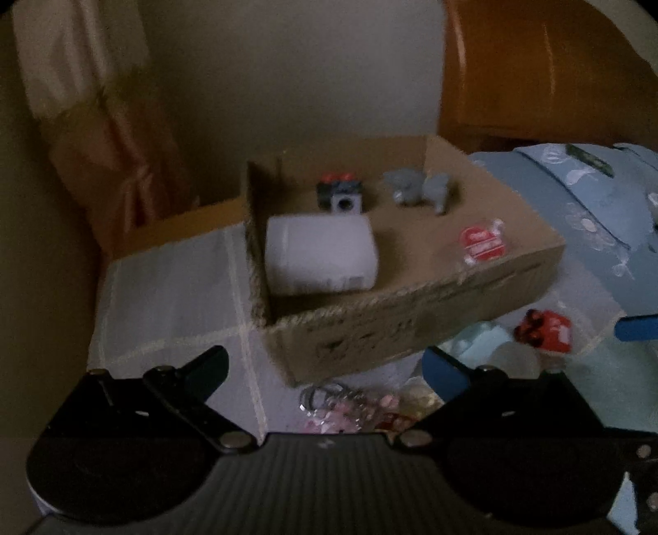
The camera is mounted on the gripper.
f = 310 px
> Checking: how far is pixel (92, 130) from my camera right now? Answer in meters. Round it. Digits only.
0.33
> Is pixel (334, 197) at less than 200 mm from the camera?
No.
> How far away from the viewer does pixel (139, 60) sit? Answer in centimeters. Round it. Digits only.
37
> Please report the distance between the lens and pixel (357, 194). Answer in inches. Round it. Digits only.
12
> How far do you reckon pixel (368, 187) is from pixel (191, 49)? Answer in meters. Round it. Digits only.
0.59
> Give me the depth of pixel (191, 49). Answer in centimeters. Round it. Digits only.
52
